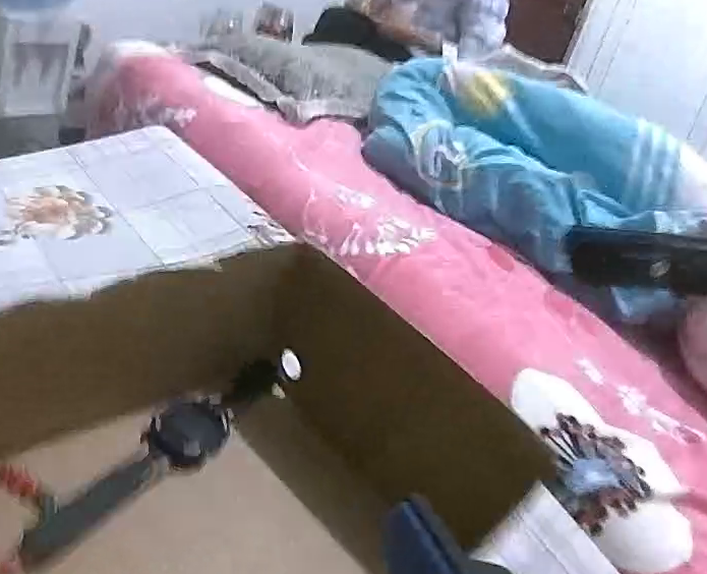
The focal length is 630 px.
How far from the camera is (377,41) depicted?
1693 mm

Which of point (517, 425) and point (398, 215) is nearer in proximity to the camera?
point (517, 425)

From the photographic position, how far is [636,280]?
0.24 meters

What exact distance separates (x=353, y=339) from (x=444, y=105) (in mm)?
620

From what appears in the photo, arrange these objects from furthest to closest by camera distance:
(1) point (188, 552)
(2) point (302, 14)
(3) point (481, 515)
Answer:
(2) point (302, 14), (3) point (481, 515), (1) point (188, 552)

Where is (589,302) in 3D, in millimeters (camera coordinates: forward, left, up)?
(746, -298, -13)

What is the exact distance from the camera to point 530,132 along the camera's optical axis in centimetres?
88.0

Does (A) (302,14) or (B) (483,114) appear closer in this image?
(B) (483,114)

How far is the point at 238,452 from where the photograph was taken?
380mm

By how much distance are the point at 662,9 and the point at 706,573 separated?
258.8 cm

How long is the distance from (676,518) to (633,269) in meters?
0.33

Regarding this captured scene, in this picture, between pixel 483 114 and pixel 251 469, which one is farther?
pixel 483 114

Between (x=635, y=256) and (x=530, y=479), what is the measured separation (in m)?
0.15

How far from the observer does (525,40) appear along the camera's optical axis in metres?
2.76

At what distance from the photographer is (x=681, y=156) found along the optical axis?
81.8cm

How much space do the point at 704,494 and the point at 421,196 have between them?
1.659ft

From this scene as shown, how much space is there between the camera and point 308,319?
1.387 ft

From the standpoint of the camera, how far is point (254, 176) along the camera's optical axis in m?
0.70

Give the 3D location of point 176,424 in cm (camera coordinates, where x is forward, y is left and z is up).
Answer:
(36.3, 10.6, -8.4)

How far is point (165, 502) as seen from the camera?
0.33 metres

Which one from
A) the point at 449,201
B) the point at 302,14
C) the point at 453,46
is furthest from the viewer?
the point at 302,14

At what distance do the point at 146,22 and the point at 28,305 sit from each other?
2085 mm

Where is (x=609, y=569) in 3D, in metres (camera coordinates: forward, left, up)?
(0.403, -0.201, -0.195)
